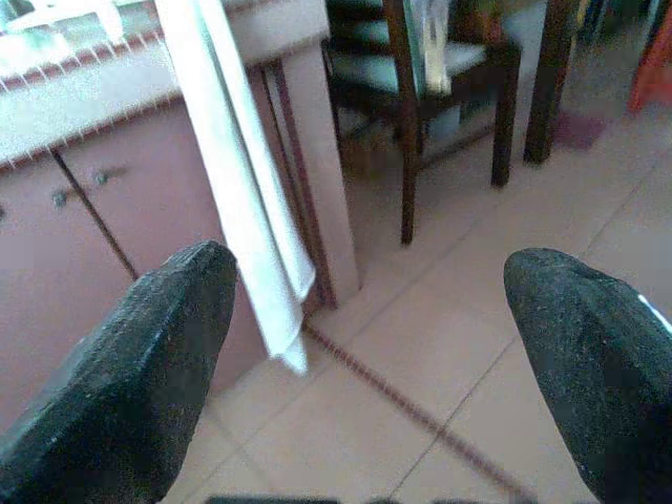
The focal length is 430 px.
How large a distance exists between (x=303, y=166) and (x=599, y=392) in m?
0.792

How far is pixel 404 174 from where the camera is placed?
3.593 ft

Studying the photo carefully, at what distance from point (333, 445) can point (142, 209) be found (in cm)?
57.5

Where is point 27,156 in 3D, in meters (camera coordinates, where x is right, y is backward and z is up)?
(-0.360, -0.495, 0.105)

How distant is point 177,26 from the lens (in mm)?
526

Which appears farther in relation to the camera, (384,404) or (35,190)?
(384,404)

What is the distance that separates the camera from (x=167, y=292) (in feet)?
0.233

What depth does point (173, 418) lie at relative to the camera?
0.068 metres

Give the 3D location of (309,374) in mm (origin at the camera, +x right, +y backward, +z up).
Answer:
(-63, -976, -291)

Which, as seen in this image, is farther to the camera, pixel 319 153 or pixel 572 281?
pixel 319 153

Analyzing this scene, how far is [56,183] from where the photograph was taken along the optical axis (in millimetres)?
568

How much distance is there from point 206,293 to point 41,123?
53.9 centimetres

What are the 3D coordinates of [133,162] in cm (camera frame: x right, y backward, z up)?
(-29.8, -62.5, 12.5)

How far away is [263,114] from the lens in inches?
28.88

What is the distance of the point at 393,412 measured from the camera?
87.7 cm

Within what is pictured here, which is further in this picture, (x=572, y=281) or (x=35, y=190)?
(x=35, y=190)

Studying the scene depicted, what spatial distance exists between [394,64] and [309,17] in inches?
11.83

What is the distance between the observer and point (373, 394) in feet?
2.991

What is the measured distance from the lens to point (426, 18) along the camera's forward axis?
93.1cm

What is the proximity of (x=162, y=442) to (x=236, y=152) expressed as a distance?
606 mm

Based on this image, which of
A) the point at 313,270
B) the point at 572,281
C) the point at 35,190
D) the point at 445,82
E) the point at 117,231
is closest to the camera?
the point at 572,281

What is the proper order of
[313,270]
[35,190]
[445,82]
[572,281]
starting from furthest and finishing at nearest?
[445,82] → [313,270] → [35,190] → [572,281]

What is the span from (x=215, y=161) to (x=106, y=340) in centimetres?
60.6
